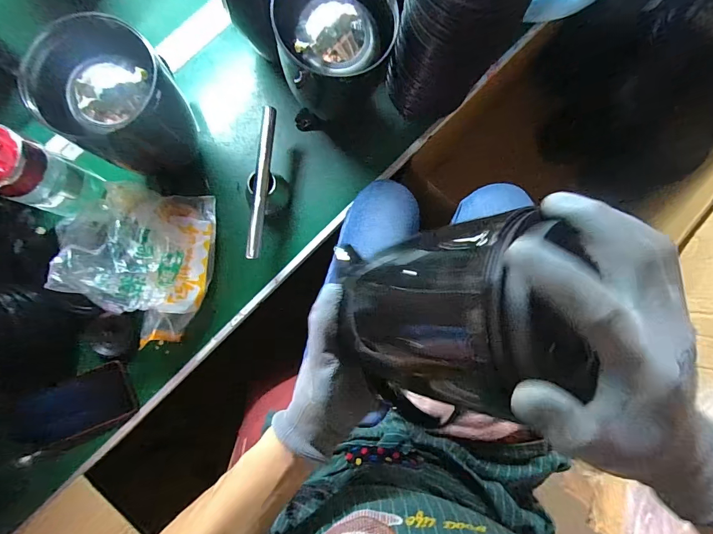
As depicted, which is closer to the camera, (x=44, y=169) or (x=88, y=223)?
(x=44, y=169)

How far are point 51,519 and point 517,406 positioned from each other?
0.60 m

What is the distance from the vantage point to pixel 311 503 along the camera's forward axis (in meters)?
0.41

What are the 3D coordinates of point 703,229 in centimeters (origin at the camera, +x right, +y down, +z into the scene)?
(58.5, -6.4, 64.0)

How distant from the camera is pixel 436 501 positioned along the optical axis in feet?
1.22

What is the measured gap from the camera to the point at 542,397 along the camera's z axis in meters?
0.18

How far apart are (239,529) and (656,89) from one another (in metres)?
1.02

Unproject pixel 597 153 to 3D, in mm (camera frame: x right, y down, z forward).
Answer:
(575, -271, 906)

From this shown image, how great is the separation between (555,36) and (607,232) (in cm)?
86.7

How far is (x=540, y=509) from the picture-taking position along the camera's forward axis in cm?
45.0

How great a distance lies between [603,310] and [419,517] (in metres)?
0.26

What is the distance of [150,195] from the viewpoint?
1.693 feet

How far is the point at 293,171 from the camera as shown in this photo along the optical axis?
0.57 m

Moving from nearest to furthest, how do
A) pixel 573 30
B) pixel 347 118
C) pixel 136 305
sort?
pixel 136 305, pixel 347 118, pixel 573 30

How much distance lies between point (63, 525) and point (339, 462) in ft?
1.19

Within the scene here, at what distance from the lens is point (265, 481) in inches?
12.46

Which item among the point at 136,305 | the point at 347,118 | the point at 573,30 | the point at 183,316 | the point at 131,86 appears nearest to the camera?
the point at 131,86

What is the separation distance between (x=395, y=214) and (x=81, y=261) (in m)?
0.37

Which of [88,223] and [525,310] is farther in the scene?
[88,223]

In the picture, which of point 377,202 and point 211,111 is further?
point 211,111

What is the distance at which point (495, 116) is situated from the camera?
976mm

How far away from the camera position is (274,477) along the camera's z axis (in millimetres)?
318

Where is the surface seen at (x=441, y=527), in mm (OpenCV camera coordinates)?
(71, 217, 320)
